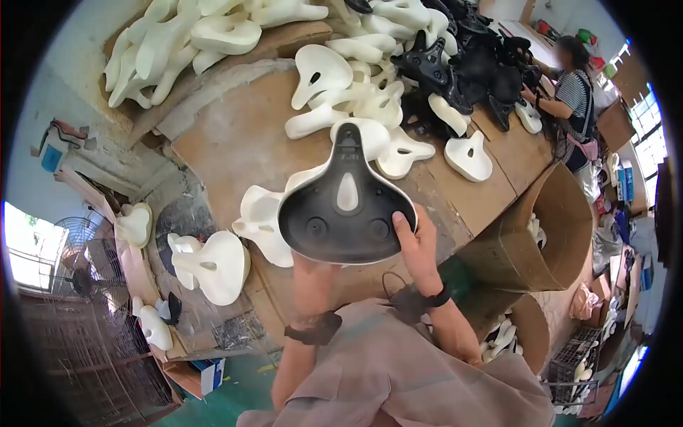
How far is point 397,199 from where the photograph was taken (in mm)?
336

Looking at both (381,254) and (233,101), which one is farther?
(233,101)

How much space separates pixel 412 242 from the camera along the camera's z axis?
32.4 cm

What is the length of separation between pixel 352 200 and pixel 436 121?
2.327 ft

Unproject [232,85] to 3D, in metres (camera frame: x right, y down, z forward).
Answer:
(-0.367, -0.439, 0.589)

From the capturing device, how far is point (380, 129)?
69.2 centimetres

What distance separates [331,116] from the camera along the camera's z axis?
0.690 metres

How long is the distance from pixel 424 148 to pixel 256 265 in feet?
2.522

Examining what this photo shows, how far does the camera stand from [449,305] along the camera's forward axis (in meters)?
0.328

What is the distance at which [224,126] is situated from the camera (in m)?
0.685

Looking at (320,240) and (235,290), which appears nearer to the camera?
(320,240)

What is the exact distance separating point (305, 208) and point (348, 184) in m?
0.085

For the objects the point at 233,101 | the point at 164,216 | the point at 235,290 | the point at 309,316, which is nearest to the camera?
the point at 309,316

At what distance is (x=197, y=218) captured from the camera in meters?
0.765

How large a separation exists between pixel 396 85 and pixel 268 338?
1117mm

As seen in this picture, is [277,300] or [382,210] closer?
[382,210]

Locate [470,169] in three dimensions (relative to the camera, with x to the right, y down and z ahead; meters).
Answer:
(0.529, -0.176, 0.761)

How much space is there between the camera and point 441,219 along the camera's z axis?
75.7 cm

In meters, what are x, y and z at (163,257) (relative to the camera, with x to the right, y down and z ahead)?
(-0.781, 0.197, 0.720)

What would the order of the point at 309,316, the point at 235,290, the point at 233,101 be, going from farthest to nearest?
the point at 233,101 → the point at 235,290 → the point at 309,316

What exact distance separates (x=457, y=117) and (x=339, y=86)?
46.2 cm

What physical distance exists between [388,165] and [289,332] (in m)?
0.634

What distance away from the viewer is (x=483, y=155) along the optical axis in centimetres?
76.7
